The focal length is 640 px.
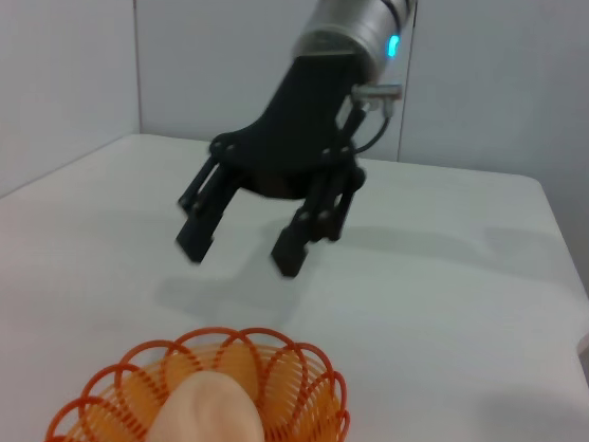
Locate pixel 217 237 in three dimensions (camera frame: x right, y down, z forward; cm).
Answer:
(-7.3, 1.6, 61.1)

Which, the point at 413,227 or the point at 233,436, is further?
the point at 413,227

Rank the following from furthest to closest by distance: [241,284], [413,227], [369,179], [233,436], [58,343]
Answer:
1. [369,179]
2. [413,227]
3. [241,284]
4. [58,343]
5. [233,436]

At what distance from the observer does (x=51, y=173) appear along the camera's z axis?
0.73m

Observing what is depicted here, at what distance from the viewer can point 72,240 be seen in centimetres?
58.6

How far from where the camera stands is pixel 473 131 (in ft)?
2.71

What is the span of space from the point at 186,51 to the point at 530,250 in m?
0.51

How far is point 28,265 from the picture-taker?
53.6 cm

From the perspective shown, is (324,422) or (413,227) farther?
(413,227)

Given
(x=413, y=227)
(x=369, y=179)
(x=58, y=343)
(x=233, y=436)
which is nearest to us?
(x=233, y=436)

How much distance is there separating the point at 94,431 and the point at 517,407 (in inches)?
10.00

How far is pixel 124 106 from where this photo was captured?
0.87 metres

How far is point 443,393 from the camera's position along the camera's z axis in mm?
414

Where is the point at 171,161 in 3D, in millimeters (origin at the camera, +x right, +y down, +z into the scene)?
(-155, -76, 815)

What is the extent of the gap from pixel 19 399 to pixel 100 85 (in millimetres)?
511

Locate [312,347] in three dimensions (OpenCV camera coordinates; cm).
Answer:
(1.0, 7.2, 36.6)

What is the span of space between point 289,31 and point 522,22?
0.927 feet

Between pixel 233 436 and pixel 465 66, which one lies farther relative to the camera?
pixel 465 66

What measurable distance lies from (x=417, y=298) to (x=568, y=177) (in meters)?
0.39

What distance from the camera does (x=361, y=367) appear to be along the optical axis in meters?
0.43

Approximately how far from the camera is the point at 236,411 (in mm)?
307

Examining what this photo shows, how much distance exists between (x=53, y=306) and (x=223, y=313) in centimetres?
12.6

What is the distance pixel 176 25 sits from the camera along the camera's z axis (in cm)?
85.9
